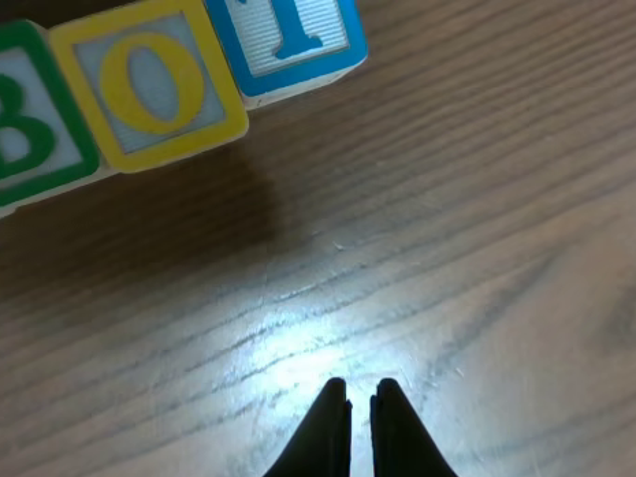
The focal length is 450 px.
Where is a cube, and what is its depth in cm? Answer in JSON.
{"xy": [6, 148], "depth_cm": 8.4}
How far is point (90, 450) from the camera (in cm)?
13.0
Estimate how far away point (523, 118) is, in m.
0.145
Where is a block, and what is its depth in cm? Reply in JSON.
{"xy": [140, 53], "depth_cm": 8.7}
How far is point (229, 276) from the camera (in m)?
0.130
